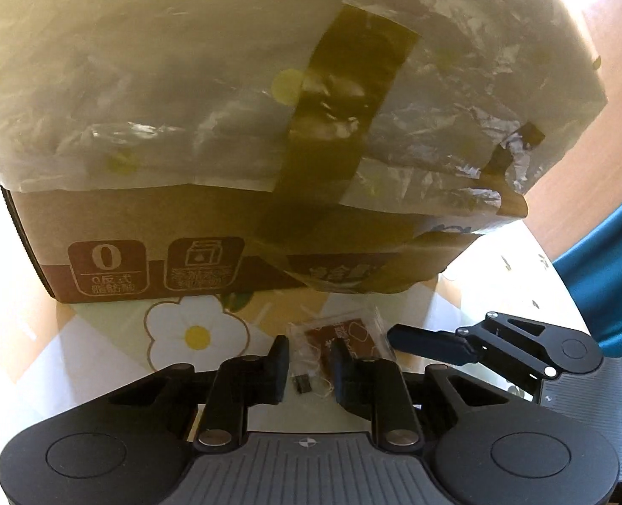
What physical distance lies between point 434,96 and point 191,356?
0.596 feet

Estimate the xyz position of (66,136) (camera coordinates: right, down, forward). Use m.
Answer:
(-0.083, -0.041, 0.078)

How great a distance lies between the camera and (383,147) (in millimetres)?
126

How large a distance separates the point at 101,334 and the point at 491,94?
0.235 meters

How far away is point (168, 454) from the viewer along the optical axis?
0.048m

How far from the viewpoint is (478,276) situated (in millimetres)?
338

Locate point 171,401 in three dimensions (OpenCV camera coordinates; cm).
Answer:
(-3.6, 3.7, 6.8)

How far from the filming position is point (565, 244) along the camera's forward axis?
488mm

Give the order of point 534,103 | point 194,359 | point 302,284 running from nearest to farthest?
point 534,103 < point 194,359 < point 302,284

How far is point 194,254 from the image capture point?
0.520 feet

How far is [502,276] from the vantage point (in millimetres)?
365

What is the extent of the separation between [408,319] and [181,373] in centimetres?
20.5

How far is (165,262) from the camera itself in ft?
0.508

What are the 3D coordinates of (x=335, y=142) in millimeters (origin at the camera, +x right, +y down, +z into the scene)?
(9, -43, 118)

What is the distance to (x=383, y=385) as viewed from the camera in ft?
0.262

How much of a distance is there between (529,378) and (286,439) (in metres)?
0.162

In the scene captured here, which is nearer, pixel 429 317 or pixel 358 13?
pixel 358 13

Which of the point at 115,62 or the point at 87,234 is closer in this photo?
the point at 115,62

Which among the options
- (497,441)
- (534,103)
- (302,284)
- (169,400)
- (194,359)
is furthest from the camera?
(302,284)

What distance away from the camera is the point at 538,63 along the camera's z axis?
0.091 meters

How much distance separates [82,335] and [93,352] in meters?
0.013

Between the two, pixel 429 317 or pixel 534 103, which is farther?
pixel 429 317

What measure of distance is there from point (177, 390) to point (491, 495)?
79 mm
